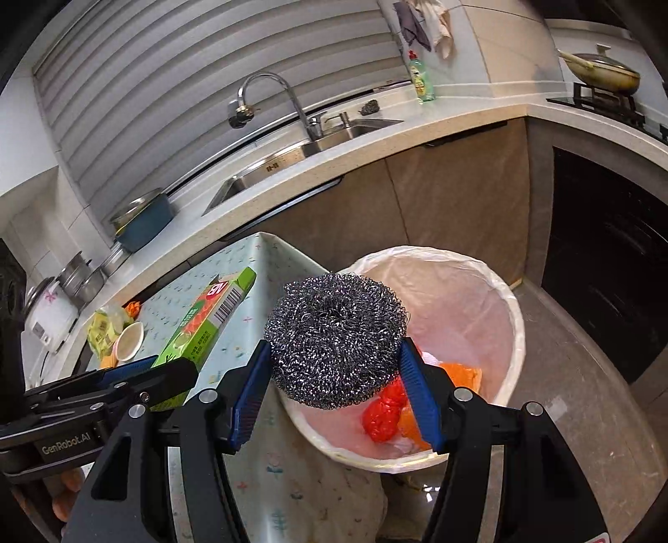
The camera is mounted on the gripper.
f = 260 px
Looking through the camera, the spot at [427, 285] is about 32.7cm away.
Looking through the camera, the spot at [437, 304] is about 33.7cm away.
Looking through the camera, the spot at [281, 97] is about 85.2cm away.
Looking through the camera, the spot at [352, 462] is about 16.2cm away.
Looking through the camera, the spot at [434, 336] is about 37.5cm away.
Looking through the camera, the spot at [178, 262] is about 51.7cm away.
